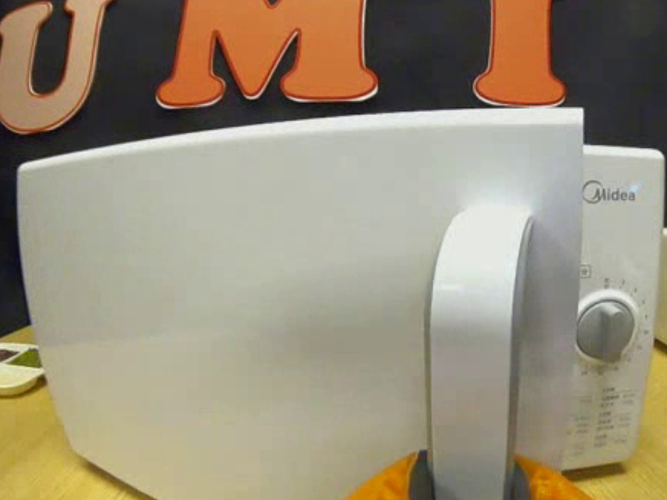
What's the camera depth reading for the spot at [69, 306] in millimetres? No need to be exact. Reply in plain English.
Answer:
Its depth is about 226 millimetres.
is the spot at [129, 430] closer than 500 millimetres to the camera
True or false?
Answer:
True.
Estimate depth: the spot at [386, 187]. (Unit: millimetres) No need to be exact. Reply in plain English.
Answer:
About 134 millimetres.
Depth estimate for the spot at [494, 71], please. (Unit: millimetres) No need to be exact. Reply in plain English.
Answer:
It's 687 millimetres away.
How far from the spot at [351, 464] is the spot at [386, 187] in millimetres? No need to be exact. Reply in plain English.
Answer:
I get 106 millimetres.
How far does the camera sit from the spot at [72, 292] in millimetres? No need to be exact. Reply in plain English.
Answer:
Approximately 221 millimetres.
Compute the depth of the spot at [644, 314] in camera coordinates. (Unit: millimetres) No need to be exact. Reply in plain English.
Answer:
The camera is 244 millimetres from the spot at [644, 314].
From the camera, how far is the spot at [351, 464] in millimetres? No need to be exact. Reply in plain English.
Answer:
Approximately 155 millimetres.
